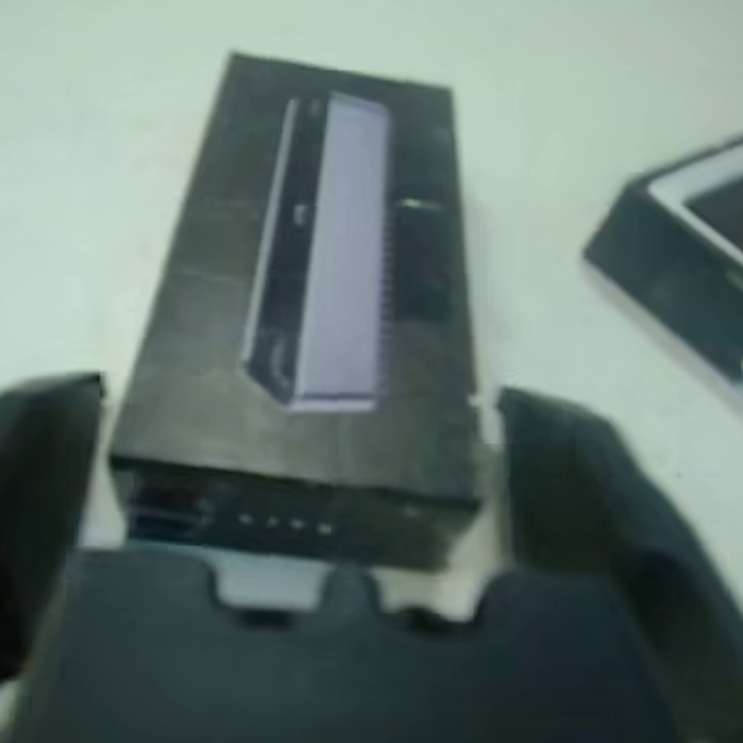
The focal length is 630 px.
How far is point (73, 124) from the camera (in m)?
0.165
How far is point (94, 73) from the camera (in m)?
0.179
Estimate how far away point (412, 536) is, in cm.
9.3
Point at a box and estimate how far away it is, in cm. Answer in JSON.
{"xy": [298, 421], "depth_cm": 8.9}
